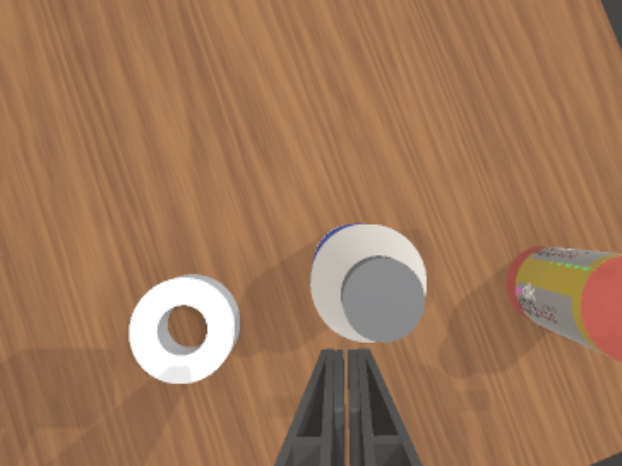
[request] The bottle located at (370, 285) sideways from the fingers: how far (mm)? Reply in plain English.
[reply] That's 10 millimeters to the right.
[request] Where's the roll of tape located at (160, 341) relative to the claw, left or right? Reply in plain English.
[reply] Looks like left.
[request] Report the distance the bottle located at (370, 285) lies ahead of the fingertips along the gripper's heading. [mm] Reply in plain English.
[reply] 54 millimeters ahead.
